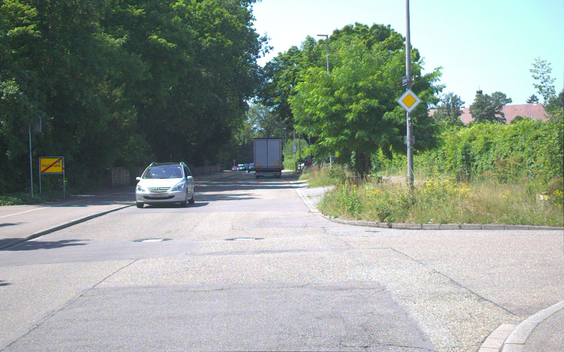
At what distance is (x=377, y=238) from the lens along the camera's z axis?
1926 cm

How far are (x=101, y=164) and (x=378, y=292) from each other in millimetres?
48717

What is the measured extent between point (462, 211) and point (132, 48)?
117 ft

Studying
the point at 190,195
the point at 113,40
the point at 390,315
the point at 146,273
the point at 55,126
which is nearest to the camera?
the point at 390,315

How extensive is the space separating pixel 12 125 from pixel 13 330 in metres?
27.2

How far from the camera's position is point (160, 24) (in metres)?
62.5

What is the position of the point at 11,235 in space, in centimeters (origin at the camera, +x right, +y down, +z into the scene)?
(-588, 136, 2201)

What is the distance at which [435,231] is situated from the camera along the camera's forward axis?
67.7 ft

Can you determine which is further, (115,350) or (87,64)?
(87,64)

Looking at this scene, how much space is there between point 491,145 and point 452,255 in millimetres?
24719

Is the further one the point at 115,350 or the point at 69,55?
the point at 69,55

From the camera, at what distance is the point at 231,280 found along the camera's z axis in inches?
484

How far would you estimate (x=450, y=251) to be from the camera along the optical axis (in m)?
15.4

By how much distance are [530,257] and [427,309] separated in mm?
4852

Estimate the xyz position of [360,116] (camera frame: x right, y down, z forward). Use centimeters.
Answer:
(325, -226, 4071)

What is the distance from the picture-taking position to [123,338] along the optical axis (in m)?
8.41

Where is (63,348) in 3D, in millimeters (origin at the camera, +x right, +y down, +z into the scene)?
(-1736, 1401, 8050)

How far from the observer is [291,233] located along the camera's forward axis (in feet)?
70.5

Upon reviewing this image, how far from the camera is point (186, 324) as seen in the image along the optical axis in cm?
904

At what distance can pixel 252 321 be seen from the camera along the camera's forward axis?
915 cm

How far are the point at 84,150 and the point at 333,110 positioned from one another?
1141 centimetres

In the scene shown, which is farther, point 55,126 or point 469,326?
point 55,126

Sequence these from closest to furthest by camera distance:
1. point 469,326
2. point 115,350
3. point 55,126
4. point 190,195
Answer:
point 115,350 < point 469,326 < point 190,195 < point 55,126
